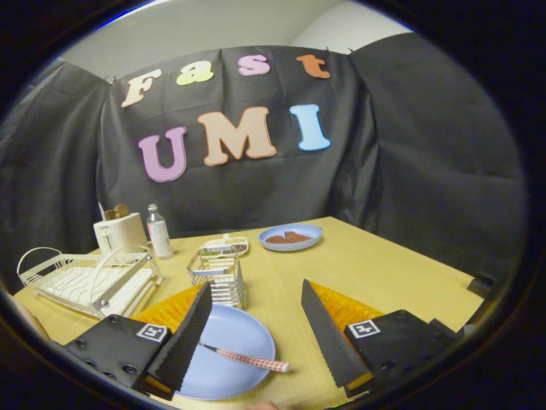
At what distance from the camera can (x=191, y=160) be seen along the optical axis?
0.889 metres

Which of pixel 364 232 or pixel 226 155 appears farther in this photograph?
pixel 226 155

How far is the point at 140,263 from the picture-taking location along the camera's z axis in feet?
1.000

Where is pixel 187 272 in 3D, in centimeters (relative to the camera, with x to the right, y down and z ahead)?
(-21.7, 19.8, 41.3)

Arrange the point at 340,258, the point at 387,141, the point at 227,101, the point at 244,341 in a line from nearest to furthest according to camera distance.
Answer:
the point at 244,341 < the point at 340,258 < the point at 387,141 < the point at 227,101

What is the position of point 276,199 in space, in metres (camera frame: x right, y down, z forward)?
(0.019, -0.031, 0.926)

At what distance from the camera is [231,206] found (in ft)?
3.051

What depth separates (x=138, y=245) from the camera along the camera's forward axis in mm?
529

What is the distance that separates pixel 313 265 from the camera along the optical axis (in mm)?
397

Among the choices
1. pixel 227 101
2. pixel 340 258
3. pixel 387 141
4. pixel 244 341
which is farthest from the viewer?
pixel 227 101

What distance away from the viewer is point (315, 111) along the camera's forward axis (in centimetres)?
88.5

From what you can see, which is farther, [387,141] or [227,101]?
[227,101]

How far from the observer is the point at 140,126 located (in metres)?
0.831

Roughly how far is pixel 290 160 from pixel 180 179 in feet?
1.926

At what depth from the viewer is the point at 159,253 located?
1.626 ft

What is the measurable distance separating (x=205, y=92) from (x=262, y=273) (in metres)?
1.106

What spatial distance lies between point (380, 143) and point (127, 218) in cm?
119.1

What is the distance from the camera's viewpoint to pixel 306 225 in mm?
627

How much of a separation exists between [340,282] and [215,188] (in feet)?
2.575

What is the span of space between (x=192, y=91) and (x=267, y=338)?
4.184 feet

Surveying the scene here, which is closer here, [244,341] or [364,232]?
[244,341]

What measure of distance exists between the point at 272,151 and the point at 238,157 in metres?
0.171

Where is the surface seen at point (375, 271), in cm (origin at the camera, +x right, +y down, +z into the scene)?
(21.2, 15.2, 31.5)
